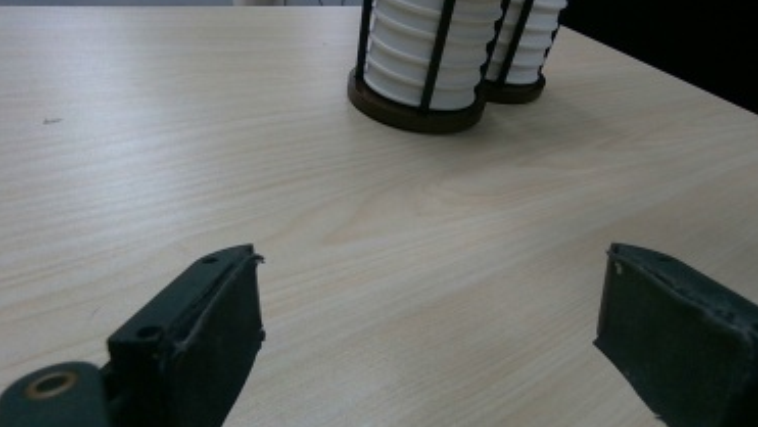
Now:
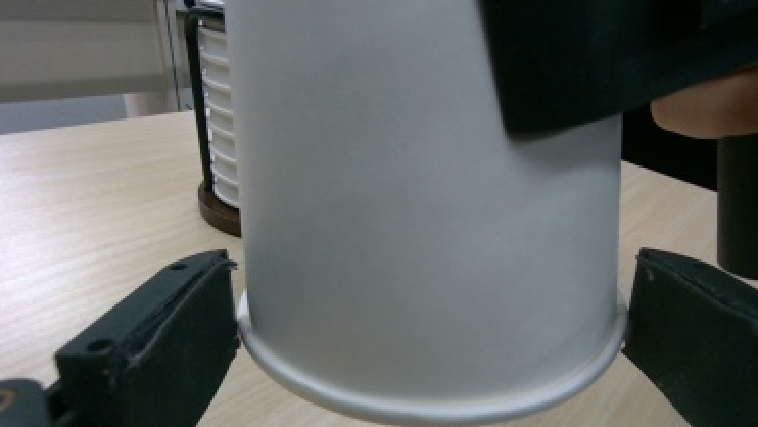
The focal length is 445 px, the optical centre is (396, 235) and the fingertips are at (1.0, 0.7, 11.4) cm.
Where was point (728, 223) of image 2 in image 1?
out of view
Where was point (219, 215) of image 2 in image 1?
[370, 101]
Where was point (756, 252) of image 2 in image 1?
out of view
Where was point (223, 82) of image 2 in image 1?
out of view
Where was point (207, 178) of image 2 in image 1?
[359, 66]
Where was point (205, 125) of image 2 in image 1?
[369, 13]
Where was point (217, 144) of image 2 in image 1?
[379, 32]
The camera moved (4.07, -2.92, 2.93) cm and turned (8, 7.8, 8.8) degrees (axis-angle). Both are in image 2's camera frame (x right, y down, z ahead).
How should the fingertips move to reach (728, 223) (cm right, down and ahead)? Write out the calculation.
In image 1: out of view, so can't triangulate
Estimated depth: about 13.7 cm
Right of the camera = (x - centre x) * depth / focal length = (728 - 396) * 13.7 / 445 = 10.2 cm
Down from the camera = (y - centre y) * depth / focal length = (223 - 235) * 13.7 / 445 = -0.4 cm
Offset = (right, down, depth) - fingertips = (10.2, -0.4, 13.7) - (1.0, 0.7, 11.4) = (9.2, -1.1, 2.3) cm
Would closing now pinch that exact spot? no
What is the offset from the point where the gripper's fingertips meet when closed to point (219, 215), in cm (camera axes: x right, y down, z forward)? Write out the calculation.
In image 1: (370, 101)
Lens distortion: small
With the camera's turn undone = (370, 101) rotated by (-8, -7.8, -8.8) degrees = (295, 174)
Parallax in x = 295 - 219 = 76 px
Pixels from centre = 295 - 396 = -101 px
Depth = (focal length * move right - pixels from centre * move ahead) / parallax = (445 * 4.07 - (-101) * 2.93) / 76 = (1811.15 - (-295.93)) / 76 = 2107.08 / 76 = 27.7 cm
Right of the camera = (x - centre x) * depth / focal length = (219 - 396) * 27.7 / 445 = -11.0 cm
Down from the camera = (y - centre y) * depth / focal length = (215 - 235) * 27.7 / 445 = -1.2 cm
Offset = (right, down, depth) - fingertips = (-11.0, -1.2, 27.7) - (1.0, 0.7, 11.4) = (-12.0, -1.9, 16.3) cm
Would closing now pinch that exact spot? no
